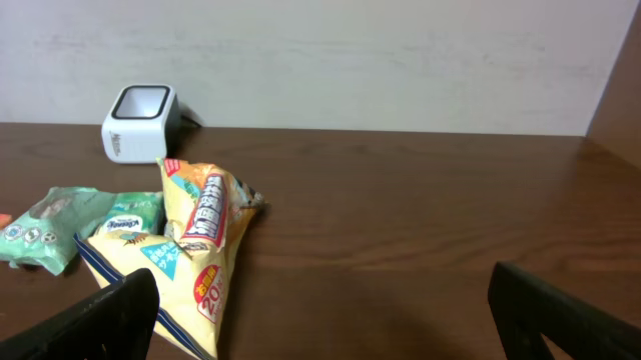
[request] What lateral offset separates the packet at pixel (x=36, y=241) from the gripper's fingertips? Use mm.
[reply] Left by 255 mm
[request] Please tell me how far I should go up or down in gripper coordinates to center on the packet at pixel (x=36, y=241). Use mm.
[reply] Down by 102 mm
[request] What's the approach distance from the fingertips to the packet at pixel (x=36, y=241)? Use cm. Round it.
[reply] 17 cm
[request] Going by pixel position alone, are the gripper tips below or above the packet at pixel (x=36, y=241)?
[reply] Below
